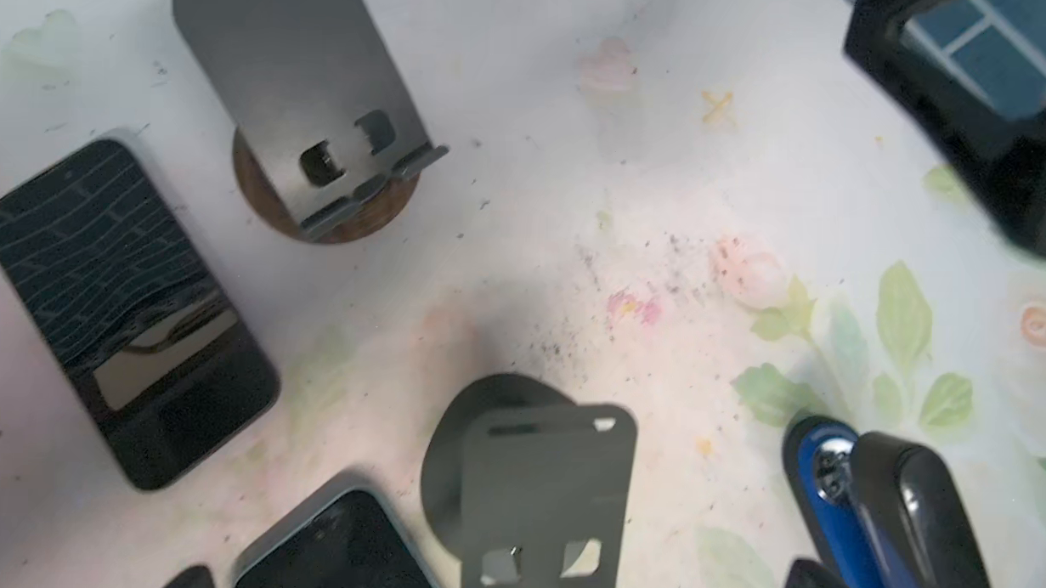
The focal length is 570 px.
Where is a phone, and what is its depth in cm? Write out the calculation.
Position in the image: (169, 370)
Edges: (37, 176), (216, 446)
Apparent span = √((216 - 37)² + (446 - 176)²) = 324 px
True span ≈ 14.9 cm
Depth = focal length × true span / apparent span = 570 × 14.9 / 324 = 26.2 cm
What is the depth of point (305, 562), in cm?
23.9
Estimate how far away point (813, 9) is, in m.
0.35
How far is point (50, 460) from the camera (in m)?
0.25
